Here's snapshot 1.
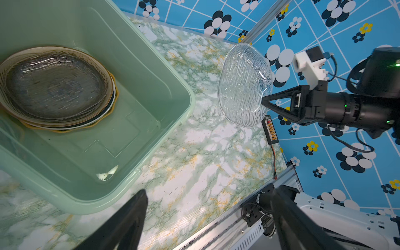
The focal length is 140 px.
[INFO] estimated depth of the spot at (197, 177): 456 millimeters
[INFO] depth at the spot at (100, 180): 327 millimeters
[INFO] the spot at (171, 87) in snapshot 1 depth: 319 millimeters
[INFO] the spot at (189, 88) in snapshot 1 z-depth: 308 millimeters
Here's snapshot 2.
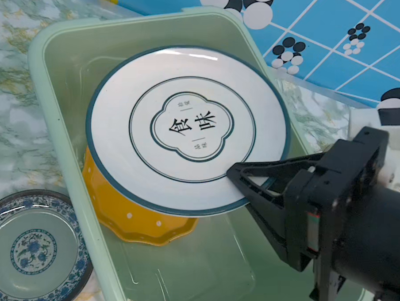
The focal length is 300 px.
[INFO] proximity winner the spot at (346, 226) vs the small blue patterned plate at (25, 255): the spot at (346, 226)
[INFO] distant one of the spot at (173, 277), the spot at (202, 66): the spot at (173, 277)
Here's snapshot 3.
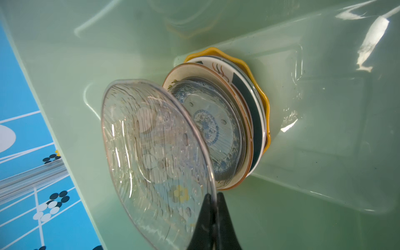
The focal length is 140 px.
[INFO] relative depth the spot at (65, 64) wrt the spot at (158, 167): 47 millimeters
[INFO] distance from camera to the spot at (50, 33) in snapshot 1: 315 millimeters
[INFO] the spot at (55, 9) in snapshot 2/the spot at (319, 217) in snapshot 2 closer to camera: the spot at (319, 217) in snapshot 2
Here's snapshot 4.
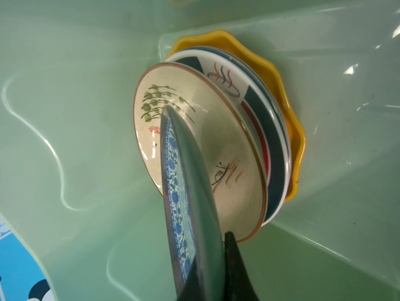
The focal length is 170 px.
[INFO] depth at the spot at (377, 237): 134 millimeters
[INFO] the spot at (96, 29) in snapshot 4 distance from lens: 160 millimeters
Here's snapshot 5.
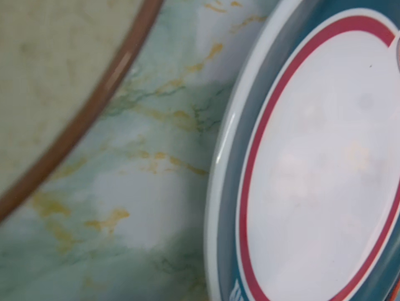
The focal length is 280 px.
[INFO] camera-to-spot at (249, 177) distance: 102 millimeters
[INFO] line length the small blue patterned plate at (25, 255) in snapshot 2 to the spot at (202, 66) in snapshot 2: 313 millimeters
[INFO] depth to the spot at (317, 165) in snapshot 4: 144 millimeters
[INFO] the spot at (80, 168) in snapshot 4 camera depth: 207 millimeters
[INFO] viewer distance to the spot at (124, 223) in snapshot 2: 418 millimeters
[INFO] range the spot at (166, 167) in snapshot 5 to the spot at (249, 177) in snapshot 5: 32 millimeters
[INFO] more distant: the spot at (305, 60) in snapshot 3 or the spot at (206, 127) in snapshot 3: the spot at (206, 127) in snapshot 3
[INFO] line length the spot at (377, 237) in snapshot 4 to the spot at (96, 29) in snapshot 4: 304 millimeters
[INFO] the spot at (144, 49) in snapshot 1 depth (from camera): 293 millimeters
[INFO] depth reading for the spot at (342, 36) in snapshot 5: 113 millimeters
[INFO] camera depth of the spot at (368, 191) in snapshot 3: 150 millimeters
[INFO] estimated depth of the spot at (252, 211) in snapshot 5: 106 millimeters
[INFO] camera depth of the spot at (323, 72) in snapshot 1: 271 millimeters
